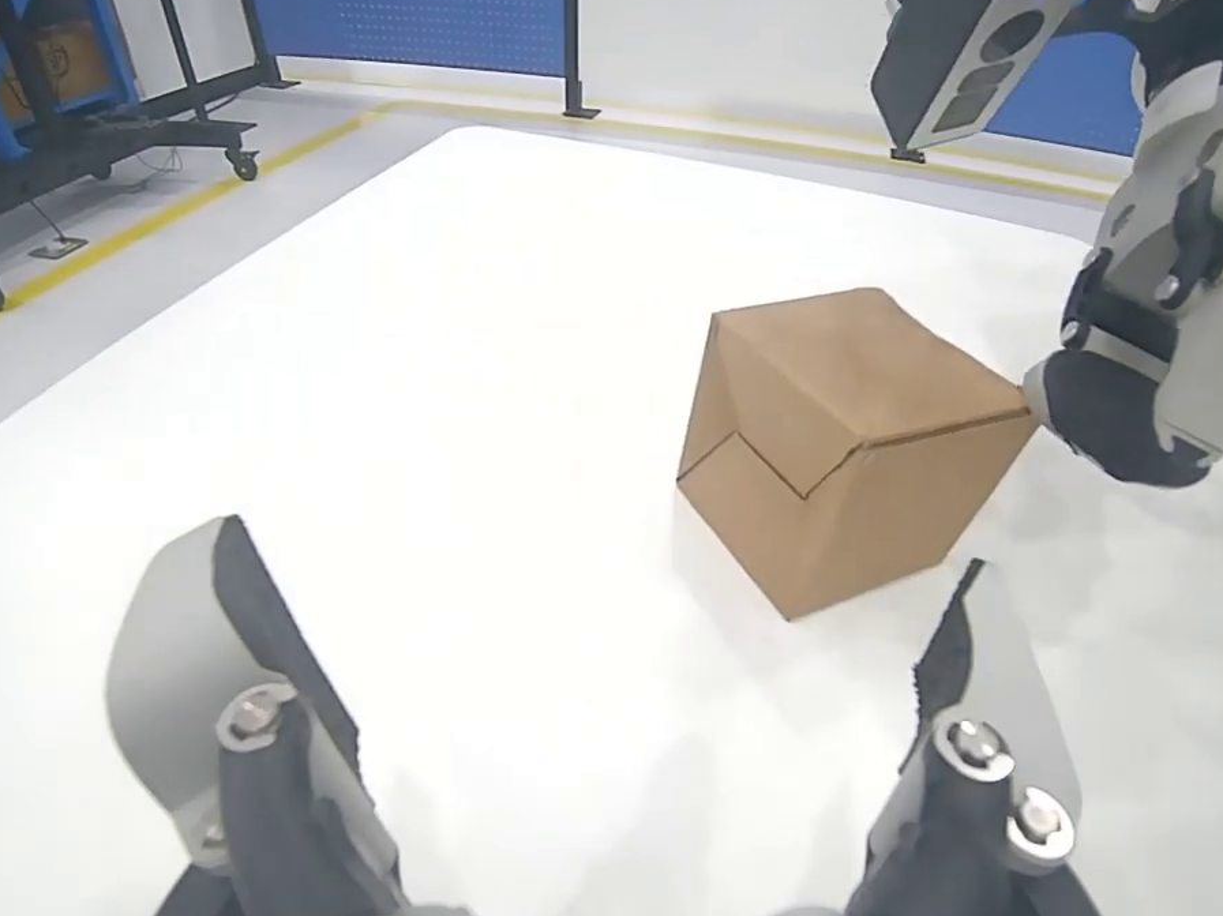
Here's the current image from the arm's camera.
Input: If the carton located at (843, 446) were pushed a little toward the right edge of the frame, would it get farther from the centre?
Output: yes
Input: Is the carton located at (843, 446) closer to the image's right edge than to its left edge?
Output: yes
